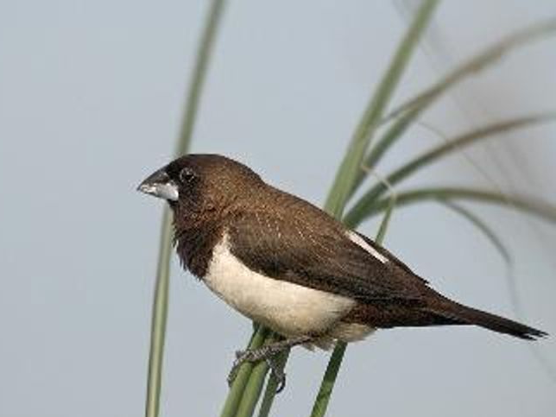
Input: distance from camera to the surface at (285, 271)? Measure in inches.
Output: 13
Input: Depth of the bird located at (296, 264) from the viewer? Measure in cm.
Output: 34
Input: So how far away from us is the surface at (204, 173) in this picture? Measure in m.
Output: 0.37
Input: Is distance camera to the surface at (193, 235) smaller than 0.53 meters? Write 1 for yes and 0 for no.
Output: 1
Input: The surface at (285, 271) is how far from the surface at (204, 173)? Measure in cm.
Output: 5
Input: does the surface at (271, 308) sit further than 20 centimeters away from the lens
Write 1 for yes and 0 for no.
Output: 1
